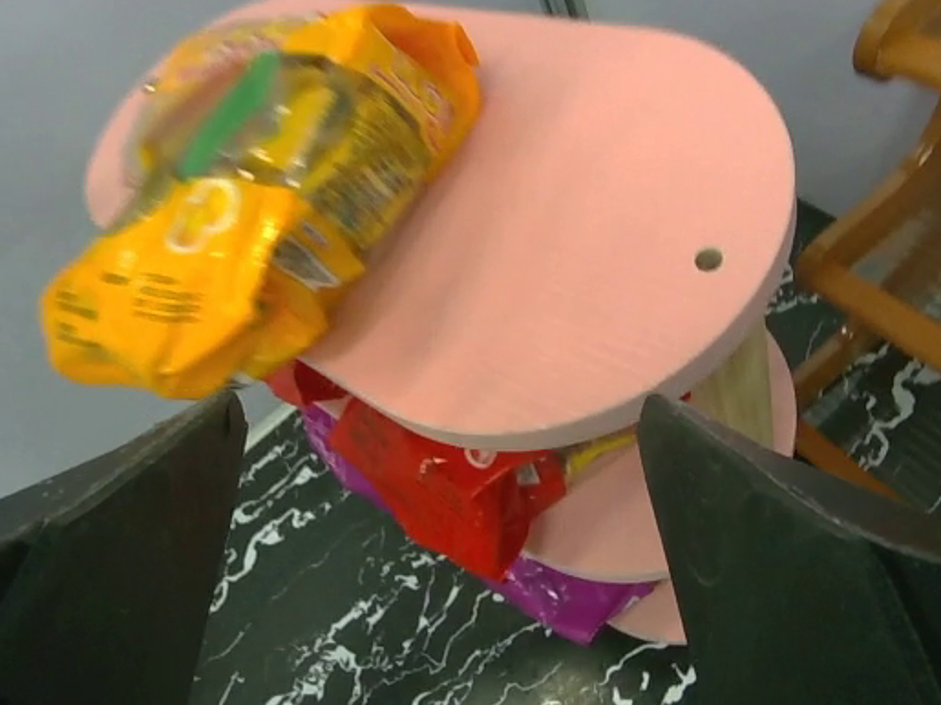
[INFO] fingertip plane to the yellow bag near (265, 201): 3.2 inches
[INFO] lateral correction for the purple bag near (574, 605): Right
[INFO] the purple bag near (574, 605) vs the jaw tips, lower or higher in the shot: Lower
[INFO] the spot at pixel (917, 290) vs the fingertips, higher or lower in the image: Higher
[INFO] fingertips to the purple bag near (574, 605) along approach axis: 2.5 inches
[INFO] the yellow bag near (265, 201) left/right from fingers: Left 2.0 inches
